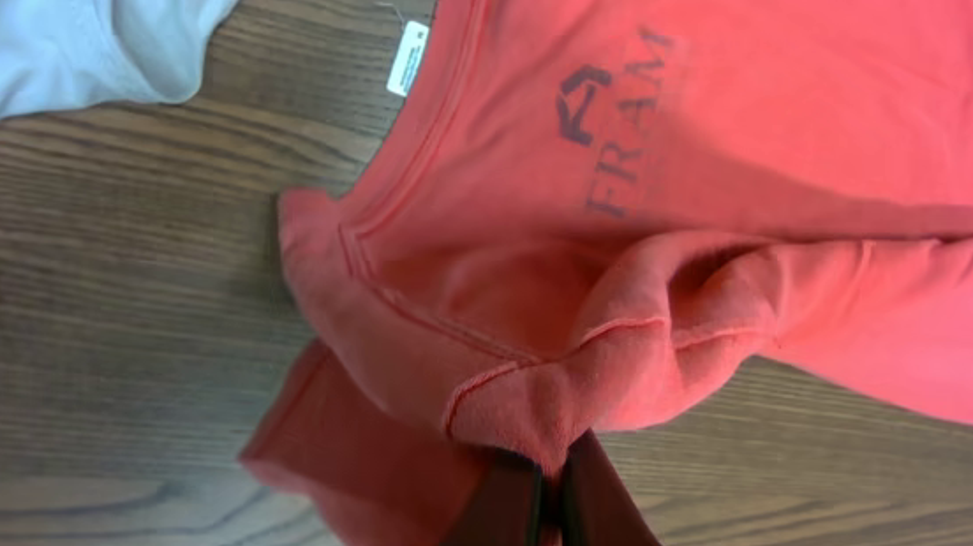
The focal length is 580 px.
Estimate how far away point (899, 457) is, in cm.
38.2
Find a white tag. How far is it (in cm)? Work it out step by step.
Location: (413, 44)
Edges: (396, 94), (419, 24)
Span in the image = √((419 − 396)² + (94 − 24)²) = 74 px
Actual span ≈ 3.3 cm
Depth = focal length × actual span / span in the image = 580 × 3.3 / 74 = 25.9 cm
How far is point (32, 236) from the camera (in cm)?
21.5
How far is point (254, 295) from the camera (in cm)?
24.3
